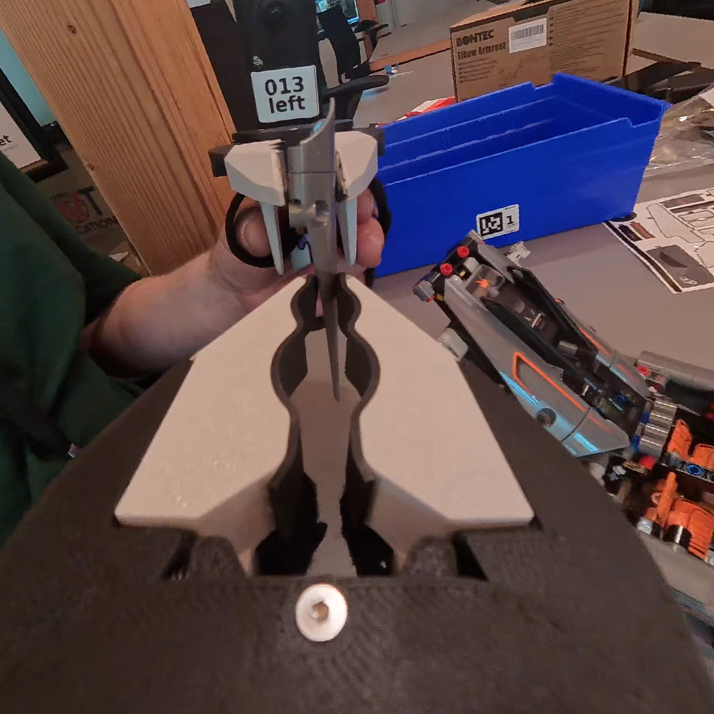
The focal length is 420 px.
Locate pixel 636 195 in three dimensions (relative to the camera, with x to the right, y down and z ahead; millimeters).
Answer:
(265, -157, 417)

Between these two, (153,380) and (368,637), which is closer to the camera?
(368,637)

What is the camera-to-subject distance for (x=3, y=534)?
221mm

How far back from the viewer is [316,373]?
375 mm

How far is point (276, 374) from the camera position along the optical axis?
0.091 metres

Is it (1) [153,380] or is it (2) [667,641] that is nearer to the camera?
(2) [667,641]

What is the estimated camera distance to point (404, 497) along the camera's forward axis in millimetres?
70

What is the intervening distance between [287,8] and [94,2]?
0.391 meters

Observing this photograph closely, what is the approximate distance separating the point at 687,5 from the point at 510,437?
2966 mm

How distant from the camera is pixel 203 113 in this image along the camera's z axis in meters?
0.559

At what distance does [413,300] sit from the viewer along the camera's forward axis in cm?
41.8

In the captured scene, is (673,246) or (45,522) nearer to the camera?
(45,522)

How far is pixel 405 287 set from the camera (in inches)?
17.19

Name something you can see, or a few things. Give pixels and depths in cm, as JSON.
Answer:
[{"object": "Lego car", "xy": [642, 443], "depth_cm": 20.2}, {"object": "thick wooden post", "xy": [56, 32], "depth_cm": 44.2}]

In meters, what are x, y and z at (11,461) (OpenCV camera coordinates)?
(-0.203, 0.060, 0.239)

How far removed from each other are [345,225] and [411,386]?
119mm

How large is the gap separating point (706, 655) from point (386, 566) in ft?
0.441

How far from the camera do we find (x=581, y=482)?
7.4 cm
